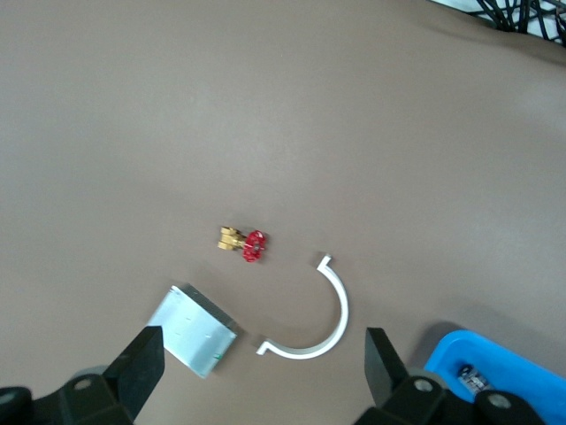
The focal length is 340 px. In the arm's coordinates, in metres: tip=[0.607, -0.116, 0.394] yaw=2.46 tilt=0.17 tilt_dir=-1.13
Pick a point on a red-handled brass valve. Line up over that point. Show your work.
Red-handled brass valve: pixel (233, 241)
Where the gripper would land: (317, 250)
Error right in the picture ~ -0.135 m
Error up in the picture ~ 0.018 m
Picture right, in the arm's axes = (cos(yaw), sin(yaw)) = (cos(2.46), sin(2.46)) = (-0.777, 0.630)
Picture up, in the arm's axes = (-sin(yaw), cos(yaw)) = (-0.630, -0.777)
Move = error right * picture right + error up * picture up = -0.135 * (-0.777, 0.630) + 0.018 * (-0.630, -0.777) = (0.094, -0.099) m
New position = tip + move = (0.607, -0.116) + (0.094, -0.099) = (0.701, -0.215) m
Length of the move = sqrt(0.094**2 + (-0.099)**2) = 0.137 m
Lined up to begin with (within 0.02 m)? 0.137 >= 0.02, so no
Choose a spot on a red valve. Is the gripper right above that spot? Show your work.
Red valve: pixel (254, 245)
Where the gripper would land: (317, 250)
Error right in the picture ~ -0.096 m
Error up in the picture ~ 0.012 m
Picture right, in the arm's axes = (cos(yaw), sin(yaw)) = (cos(2.46), sin(2.46)) = (-0.777, 0.630)
Picture up, in the arm's axes = (-sin(yaw), cos(yaw)) = (-0.630, -0.777)
Move = error right * picture right + error up * picture up = -0.096 * (-0.777, 0.630) + 0.012 * (-0.630, -0.777) = (0.067, -0.070) m
New position = tip + move = (0.607, -0.116) + (0.067, -0.070) = (0.674, -0.186) m
Length of the move = sqrt(0.067**2 + (-0.070)**2) = 0.097 m
Lined up (within 0.02 m)? 0.097 >= 0.02, so no
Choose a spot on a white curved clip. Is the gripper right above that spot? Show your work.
White curved clip: pixel (286, 351)
Where the gripper would land: (317, 250)
Error right in the picture ~ -0.053 m
Error up in the picture ~ -0.163 m
Picture right, in the arm's axes = (cos(yaw), sin(yaw)) = (cos(2.46), sin(2.46)) = (-0.777, 0.630)
Picture up, in the arm's axes = (-sin(yaw), cos(yaw)) = (-0.630, -0.777)
Move = error right * picture right + error up * picture up = -0.053 * (-0.777, 0.630) + (-0.163) * (-0.630, -0.777) = (0.144, 0.093) m
New position = tip + move = (0.607, -0.116) + (0.144, 0.093) = (0.751, -0.023) m
Length of the move = sqrt(0.144**2 + 0.093**2) = 0.171 m
Lined up (within 0.02 m)? 0.171 >= 0.02, so no
